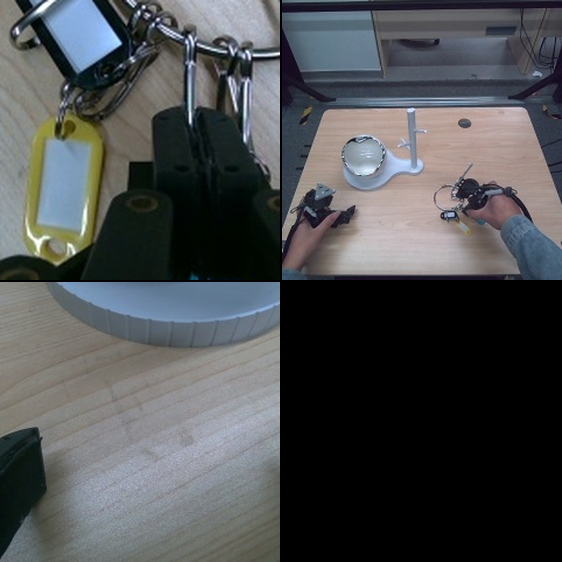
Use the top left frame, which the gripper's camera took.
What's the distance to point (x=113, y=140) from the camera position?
12.1 cm
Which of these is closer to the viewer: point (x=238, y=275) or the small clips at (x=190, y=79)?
point (x=238, y=275)
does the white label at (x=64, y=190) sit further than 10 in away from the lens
no
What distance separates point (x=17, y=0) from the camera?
11.1 cm
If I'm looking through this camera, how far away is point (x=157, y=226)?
6.6 cm
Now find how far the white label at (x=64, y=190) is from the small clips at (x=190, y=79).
5.0 cm
